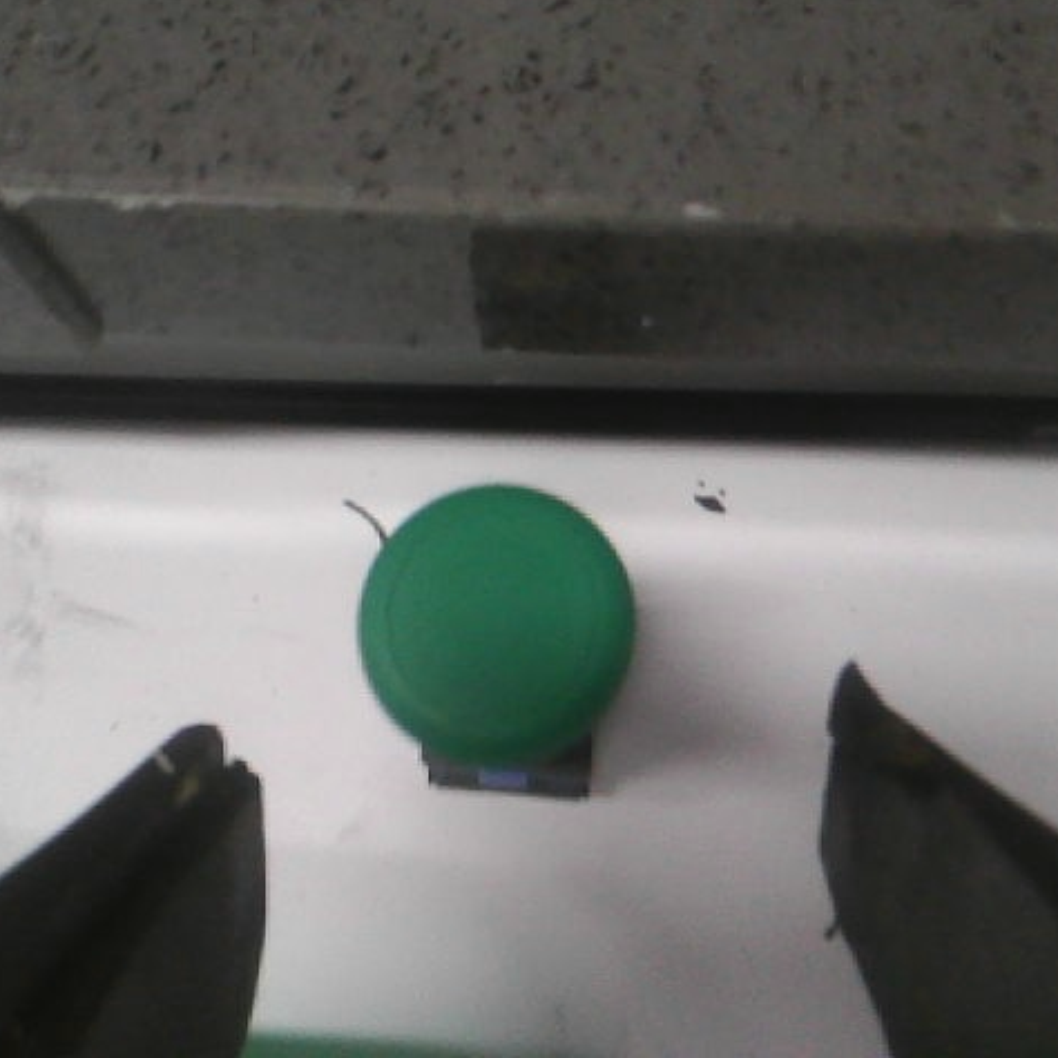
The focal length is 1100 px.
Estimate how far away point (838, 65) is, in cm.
16.0
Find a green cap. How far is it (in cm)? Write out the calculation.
Position in the image: (498, 601)
Endpoints: (496, 487), (496, 764)
Apparent span = 764 - 487 = 277 px
Actual span: about 3.8 cm
Distance from the camera = focal length * actual span / apparent span = 1100 * 3.8 / 277 = 15.1 cm
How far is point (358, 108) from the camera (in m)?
0.159
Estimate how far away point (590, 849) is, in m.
0.209
